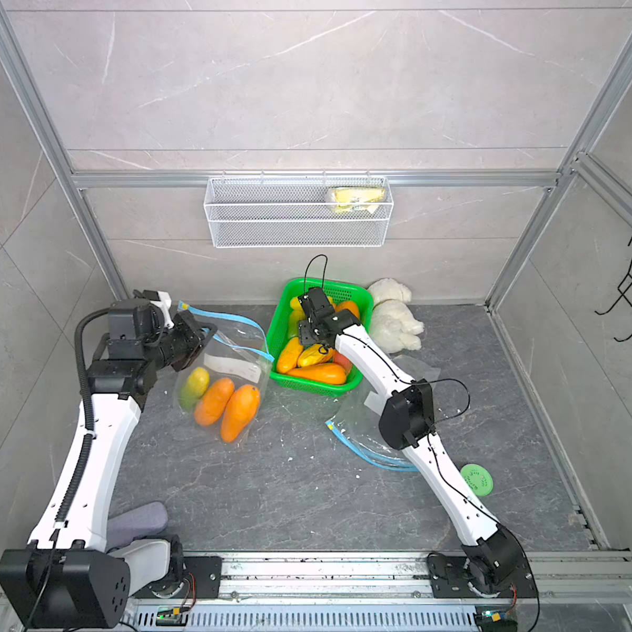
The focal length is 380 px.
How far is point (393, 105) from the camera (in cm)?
81.9
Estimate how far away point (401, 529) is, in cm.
81.0
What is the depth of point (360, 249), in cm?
111.2
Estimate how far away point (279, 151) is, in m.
0.895
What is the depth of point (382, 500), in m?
0.850
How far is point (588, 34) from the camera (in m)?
0.737
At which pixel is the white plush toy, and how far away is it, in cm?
(396, 328), 102.4 cm
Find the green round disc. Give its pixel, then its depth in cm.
(482, 484), 82.2 cm
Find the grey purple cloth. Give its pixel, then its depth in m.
(150, 519), 0.796 m
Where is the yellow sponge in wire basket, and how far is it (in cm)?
(347, 199), 86.9 cm
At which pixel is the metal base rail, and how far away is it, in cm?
(283, 592), 74.3 cm
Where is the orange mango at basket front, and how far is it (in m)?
(335, 374), 0.962 m
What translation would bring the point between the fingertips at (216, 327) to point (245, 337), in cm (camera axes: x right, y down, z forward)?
4.9, 1.9, 6.3
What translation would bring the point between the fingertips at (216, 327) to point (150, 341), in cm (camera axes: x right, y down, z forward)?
-7.0, 2.5, -15.8
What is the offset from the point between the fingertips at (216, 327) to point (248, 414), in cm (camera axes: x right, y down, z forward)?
4.9, 19.8, 13.6
